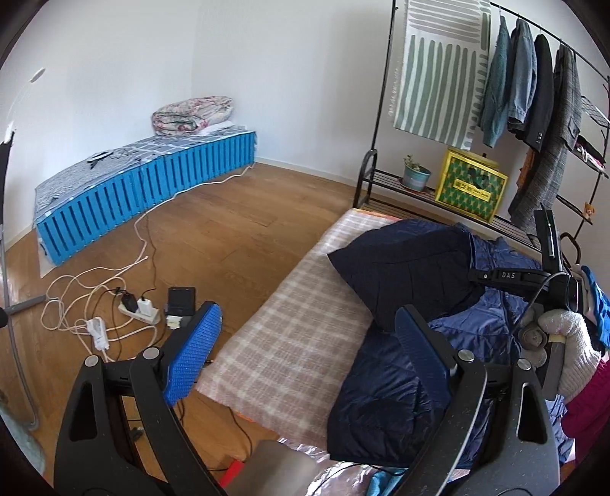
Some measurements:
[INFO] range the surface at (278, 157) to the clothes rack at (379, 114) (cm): 105.7
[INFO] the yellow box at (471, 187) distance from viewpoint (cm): 90.0
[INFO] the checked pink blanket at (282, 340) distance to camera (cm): 36.0
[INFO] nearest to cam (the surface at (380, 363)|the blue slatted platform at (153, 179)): surface at (380, 363)
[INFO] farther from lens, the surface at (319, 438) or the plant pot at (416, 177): plant pot at (416, 177)
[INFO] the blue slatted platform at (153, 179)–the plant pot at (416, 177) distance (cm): 151.2
